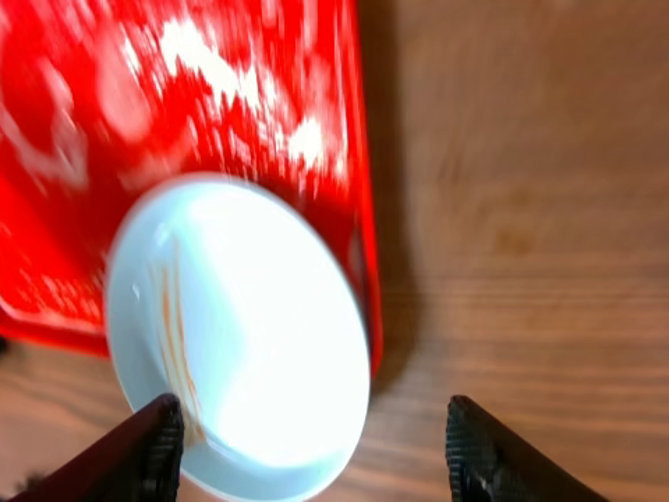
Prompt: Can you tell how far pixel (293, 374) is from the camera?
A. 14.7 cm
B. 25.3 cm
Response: B

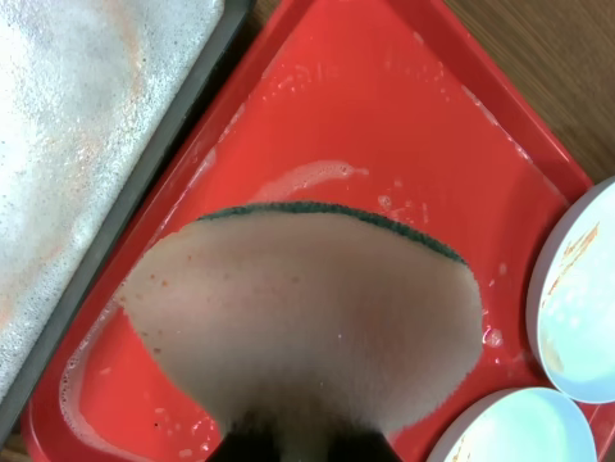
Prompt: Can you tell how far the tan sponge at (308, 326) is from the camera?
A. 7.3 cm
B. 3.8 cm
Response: A

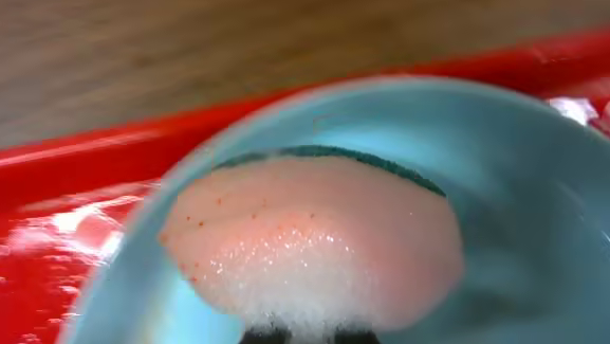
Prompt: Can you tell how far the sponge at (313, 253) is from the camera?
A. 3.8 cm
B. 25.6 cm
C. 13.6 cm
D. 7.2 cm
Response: D

